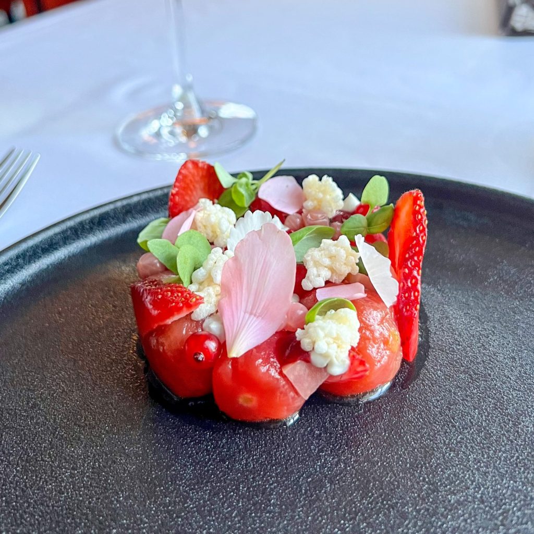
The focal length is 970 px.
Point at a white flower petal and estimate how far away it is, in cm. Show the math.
Position in the image: (378, 271)
Edges: (358, 234), (395, 302)
Apparent span = √((395 - 358)² + (302 - 234)²) = 77 px
Physical span ≈ 1.8 cm
Distance = focal length · physical span / apparent span = 970 · 1.8 / 77 = 22.7 cm
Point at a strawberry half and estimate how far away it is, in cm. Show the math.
Position in the image: (408, 266)
Edges: (408, 192), (408, 360)
Apparent span = 360 - 192 = 168 px
Physical span ≈ 4.0 cm
Distance = focal length · physical span / apparent span = 970 · 4.0 / 168 = 23.1 cm
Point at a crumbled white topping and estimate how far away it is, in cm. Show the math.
Position in the image: (208, 282)
Edges: (198, 320), (218, 247)
Apparent span = √((218 - 198)² + (320 - 247)²) = 76 px
Physical span ≈ 1.8 cm
Distance = focal length · physical span / apparent span = 970 · 1.8 / 76 = 23.0 cm
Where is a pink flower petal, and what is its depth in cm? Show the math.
Position in the image: (257, 288)
Edges: (235, 357), (274, 225)
Apparent span = √((274 - 235)² + (357 - 225)²) = 138 px
Physical span ≈ 3.1 cm
Distance = focal length · physical span / apparent span = 970 · 3.1 / 138 = 21.8 cm
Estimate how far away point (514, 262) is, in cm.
25.7
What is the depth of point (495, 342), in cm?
23.6
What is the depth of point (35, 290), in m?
0.26
